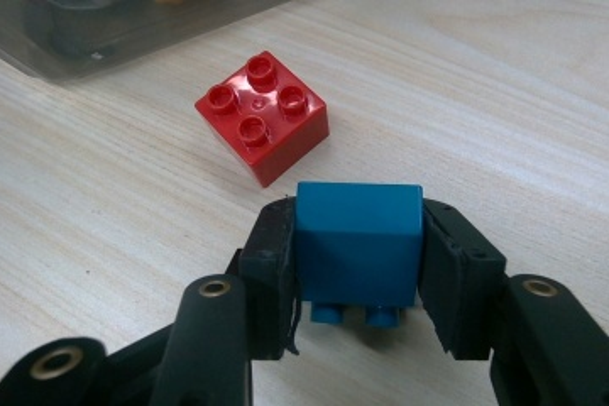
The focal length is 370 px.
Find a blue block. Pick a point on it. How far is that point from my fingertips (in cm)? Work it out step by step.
Where the fingertips would meet: at (352, 231), depth ≈ 11.2 cm
Blue block: at (357, 219), depth ≈ 8.5 cm
Forward = object depth - fingertip depth = 8.5 - 11.2 = -2.7 cm
Right of the fingertips ≈ -0.1 cm
Down from the fingertips ≈ -0.5 cm
Total distance = √(forward² + right² + down²) = √((-2.7)² + (-0.1)² + (-0.5)²) = 2.7 cm
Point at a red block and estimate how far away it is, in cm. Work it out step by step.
Location: (261, 109)
Edges: (233, 75), (302, 154)
Size in the image = √((302 - 233)² + (154 - 75)²) = 105 px
Physical size ≈ 3.5 cm
Depth = focal length × physical size / size in the image = 370 × 3.5 / 105 = 12.3 cm
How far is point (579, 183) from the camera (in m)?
0.122
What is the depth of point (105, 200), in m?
0.132
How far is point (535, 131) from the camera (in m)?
0.129
